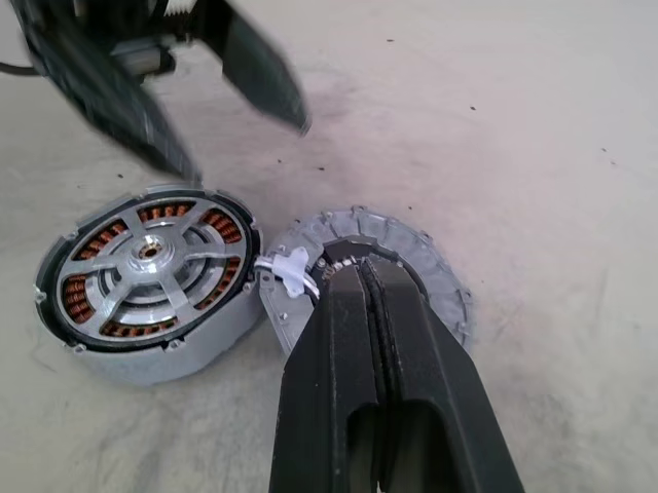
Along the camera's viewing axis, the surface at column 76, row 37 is 133 mm out.
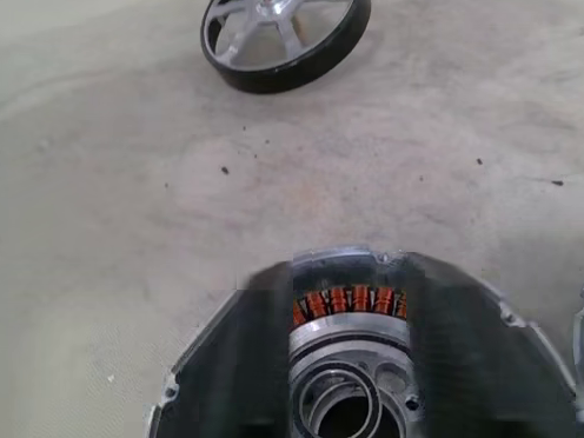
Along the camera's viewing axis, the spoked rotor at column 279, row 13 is 203 mm out.
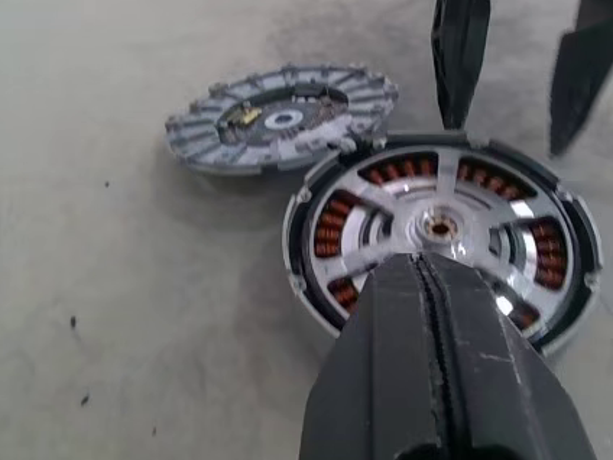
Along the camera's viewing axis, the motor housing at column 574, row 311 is 147 mm out.
